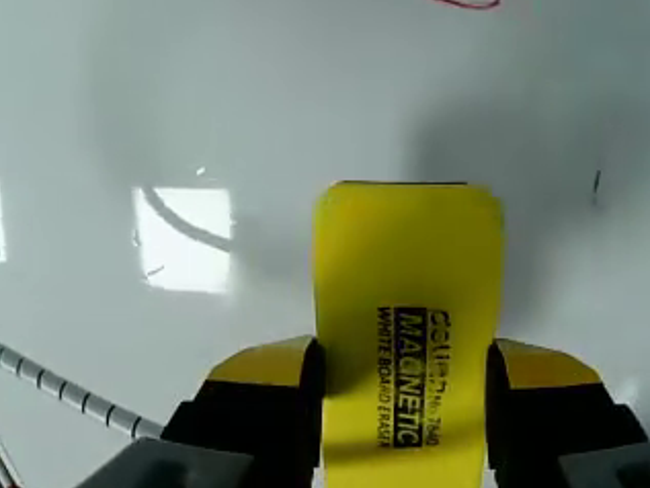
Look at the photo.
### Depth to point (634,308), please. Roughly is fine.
Approx. 0.19 meters.

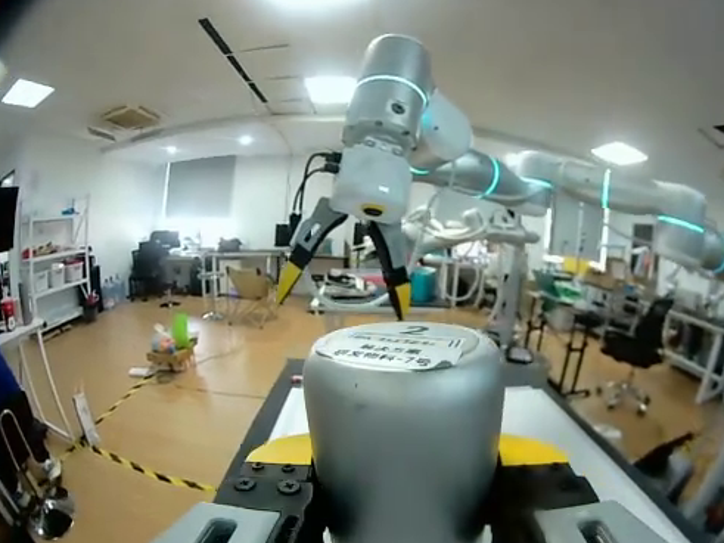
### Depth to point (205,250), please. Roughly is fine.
Approx. 4.79 meters.

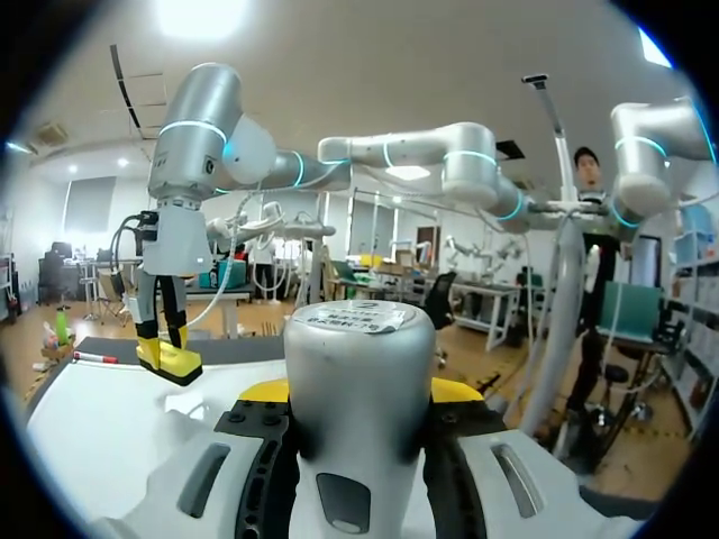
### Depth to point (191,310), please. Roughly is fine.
Approx. 2.77 meters.

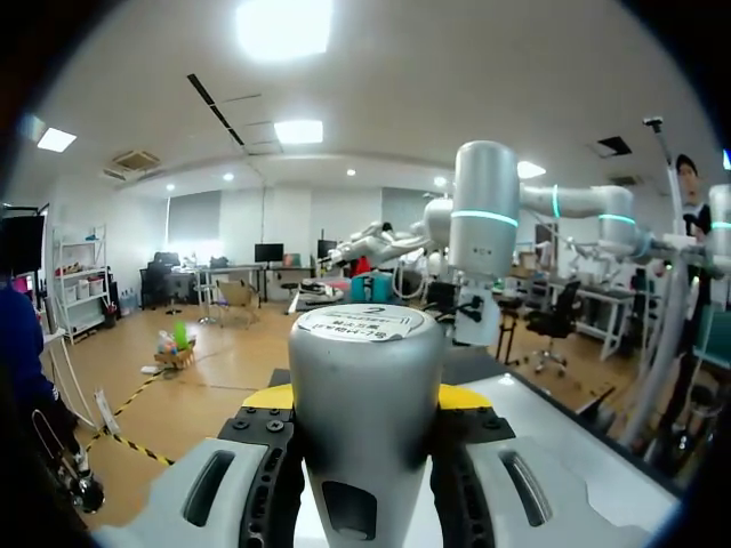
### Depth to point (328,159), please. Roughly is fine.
Approx. 3.45 meters.

